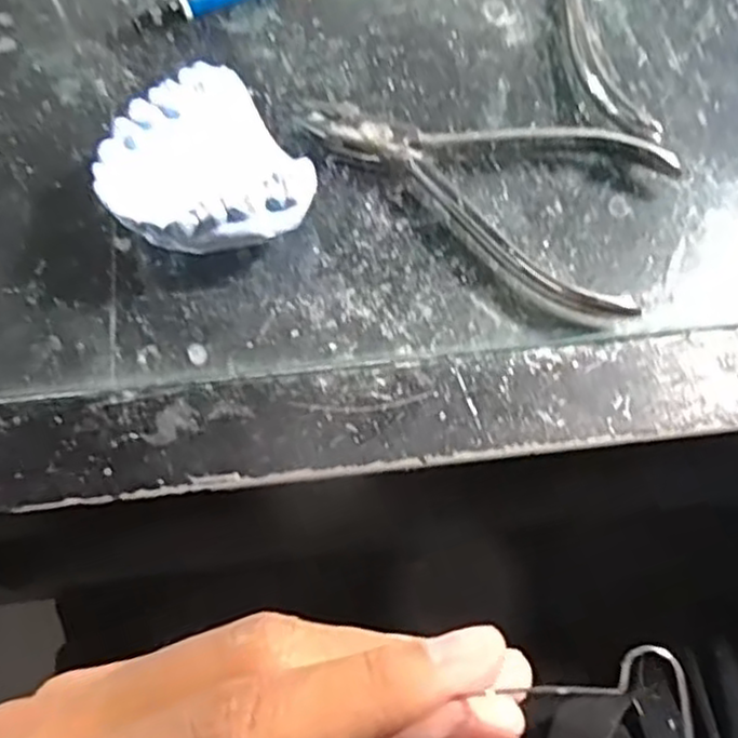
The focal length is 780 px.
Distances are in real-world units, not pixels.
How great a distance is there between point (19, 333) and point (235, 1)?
5.52 inches

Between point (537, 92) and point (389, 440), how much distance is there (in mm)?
136

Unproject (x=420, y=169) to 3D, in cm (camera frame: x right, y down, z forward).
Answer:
(1.7, -6.3, 24.6)

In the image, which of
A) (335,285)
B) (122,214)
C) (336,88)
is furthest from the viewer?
(336,88)

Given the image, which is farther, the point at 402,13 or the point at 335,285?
the point at 402,13

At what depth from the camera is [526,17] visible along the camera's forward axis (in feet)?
0.923

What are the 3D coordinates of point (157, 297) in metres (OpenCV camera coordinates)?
(-0.064, -0.022, 0.237)

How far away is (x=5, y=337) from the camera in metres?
0.234

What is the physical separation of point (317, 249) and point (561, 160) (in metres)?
0.088

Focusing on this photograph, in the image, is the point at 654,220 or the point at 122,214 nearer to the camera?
the point at 122,214

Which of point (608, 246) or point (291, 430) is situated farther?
point (608, 246)

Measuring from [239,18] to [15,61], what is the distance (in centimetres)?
7.9

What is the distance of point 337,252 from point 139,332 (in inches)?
2.58

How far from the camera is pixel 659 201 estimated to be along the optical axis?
0.837 feet

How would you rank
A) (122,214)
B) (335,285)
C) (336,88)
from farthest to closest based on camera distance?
(336,88), (335,285), (122,214)

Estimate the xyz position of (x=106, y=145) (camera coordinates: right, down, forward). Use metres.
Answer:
(-0.077, -0.066, 0.228)

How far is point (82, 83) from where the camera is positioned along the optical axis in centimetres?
26.7

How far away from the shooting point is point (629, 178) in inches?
10.16

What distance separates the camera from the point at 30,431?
0.734 ft

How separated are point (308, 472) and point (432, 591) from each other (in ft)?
0.535

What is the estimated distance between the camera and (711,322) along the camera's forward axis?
0.789 ft

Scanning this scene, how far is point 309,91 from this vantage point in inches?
10.57

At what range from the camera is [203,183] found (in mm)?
227
